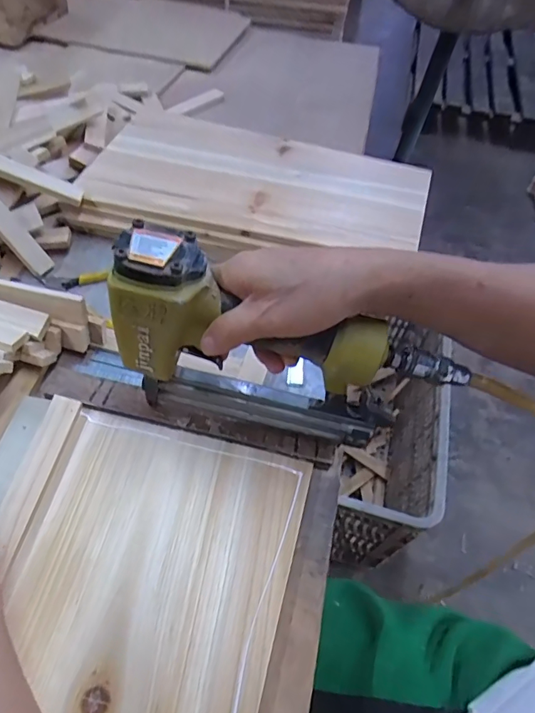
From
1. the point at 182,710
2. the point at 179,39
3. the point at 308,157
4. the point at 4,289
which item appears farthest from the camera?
the point at 179,39

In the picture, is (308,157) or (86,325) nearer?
(86,325)

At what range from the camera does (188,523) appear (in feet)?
1.18

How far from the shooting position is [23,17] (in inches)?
38.67

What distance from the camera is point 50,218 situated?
0.60 m

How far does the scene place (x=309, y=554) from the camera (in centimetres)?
36.7

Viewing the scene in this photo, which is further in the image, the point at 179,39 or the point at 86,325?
the point at 179,39

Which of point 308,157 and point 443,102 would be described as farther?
point 443,102

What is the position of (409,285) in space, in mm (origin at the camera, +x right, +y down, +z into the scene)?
(82, -39, 297)

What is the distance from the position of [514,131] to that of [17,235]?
2.35m

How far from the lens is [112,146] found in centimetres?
65.4

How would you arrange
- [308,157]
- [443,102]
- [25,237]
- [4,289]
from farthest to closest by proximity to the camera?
[443,102] > [308,157] > [25,237] > [4,289]

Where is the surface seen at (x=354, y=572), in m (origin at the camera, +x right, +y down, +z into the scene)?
(0.191, 0.495, 1.019)

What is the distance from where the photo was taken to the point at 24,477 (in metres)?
0.36

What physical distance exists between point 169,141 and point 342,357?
1.619 ft

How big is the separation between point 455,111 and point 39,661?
7.962 feet

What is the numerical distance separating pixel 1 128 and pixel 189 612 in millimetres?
604

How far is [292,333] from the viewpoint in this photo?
0.30 m

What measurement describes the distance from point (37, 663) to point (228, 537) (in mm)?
164

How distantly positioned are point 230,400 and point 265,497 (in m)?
0.09

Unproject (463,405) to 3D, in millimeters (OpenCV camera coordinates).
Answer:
(528, 151, 1347)

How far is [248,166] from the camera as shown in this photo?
64.4cm

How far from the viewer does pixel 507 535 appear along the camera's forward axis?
1.12 m
